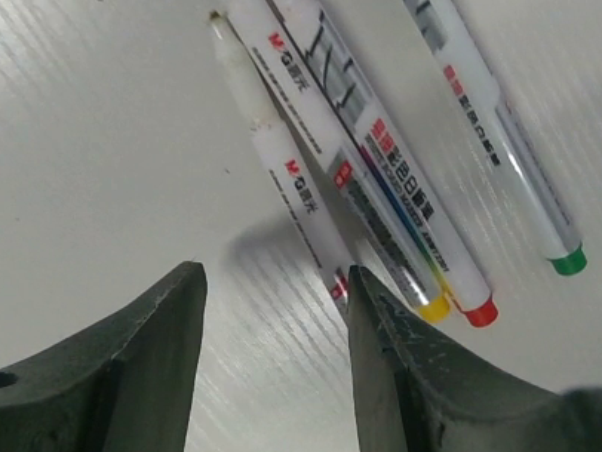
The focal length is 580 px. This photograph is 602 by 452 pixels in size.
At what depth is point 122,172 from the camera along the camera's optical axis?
0.155 meters

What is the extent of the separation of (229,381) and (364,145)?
0.085 metres

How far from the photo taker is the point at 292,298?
17.0 centimetres

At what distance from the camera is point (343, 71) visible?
0.142 metres

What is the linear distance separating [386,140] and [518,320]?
0.234 ft

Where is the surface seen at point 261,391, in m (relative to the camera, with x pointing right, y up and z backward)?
(-0.012, -0.052, -0.183)

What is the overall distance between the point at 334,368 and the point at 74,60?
0.375ft

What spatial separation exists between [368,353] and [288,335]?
0.089 metres

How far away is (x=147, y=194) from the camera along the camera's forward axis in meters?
0.158

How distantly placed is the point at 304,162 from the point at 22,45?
0.253ft

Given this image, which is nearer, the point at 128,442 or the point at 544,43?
the point at 128,442

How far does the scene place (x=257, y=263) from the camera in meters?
0.166

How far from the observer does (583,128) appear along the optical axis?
5.98 inches

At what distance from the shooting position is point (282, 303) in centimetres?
17.1

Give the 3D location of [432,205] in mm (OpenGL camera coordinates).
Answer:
(34, 6, -153)

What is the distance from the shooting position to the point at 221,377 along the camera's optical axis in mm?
180

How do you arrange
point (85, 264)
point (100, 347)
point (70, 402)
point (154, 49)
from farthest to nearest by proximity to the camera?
point (85, 264)
point (154, 49)
point (100, 347)
point (70, 402)

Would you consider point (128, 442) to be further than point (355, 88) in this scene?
No

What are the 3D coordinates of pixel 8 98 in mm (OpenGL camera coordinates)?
(-76, 33, -148)

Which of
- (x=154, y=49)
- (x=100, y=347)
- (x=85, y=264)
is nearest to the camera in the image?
(x=100, y=347)

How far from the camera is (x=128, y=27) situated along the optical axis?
0.141 metres

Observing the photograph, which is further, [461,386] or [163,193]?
[163,193]

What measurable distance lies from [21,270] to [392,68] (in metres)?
0.118
